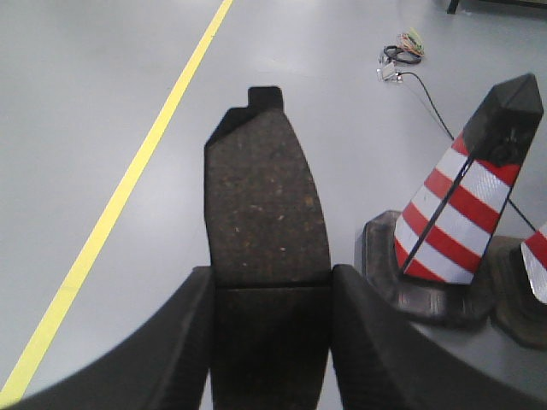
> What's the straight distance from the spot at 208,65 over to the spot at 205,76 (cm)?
That's roughly 10.6cm.
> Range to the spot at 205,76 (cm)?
201.8cm from the camera.
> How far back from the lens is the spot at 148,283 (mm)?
About 1240mm.
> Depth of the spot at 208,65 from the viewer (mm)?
Looks like 2093mm.
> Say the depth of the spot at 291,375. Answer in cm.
14.0cm.
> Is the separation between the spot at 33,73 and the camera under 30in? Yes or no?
No
